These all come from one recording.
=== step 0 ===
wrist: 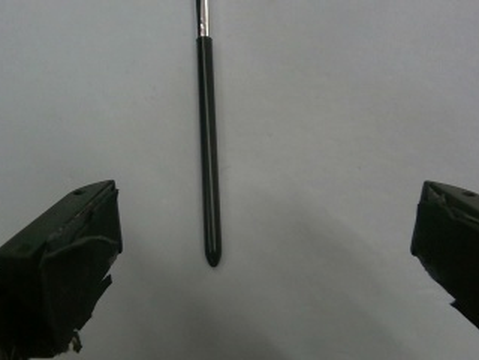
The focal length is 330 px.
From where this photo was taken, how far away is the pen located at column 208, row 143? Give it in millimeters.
145 millimeters

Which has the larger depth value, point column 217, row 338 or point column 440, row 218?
Point column 217, row 338

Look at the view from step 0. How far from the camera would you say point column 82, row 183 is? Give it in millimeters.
148 millimeters

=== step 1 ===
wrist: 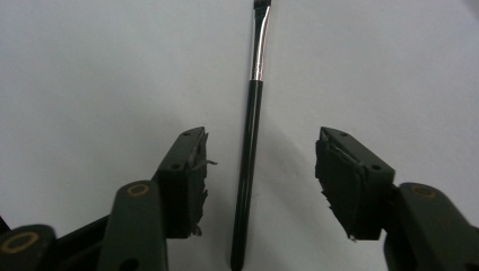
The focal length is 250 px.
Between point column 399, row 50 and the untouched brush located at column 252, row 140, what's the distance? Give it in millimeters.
95 millimeters

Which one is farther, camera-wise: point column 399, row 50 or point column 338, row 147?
Point column 399, row 50

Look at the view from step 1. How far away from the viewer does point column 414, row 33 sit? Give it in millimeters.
134 millimeters

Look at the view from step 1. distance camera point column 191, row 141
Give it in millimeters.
89 millimeters

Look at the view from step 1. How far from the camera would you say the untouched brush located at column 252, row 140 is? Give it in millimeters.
130 millimeters

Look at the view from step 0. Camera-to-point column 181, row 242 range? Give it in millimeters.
143 millimeters

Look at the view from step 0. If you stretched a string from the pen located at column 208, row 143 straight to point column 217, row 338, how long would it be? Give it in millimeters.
84 millimeters

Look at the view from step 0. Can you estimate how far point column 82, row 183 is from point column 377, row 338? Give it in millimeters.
145 millimeters

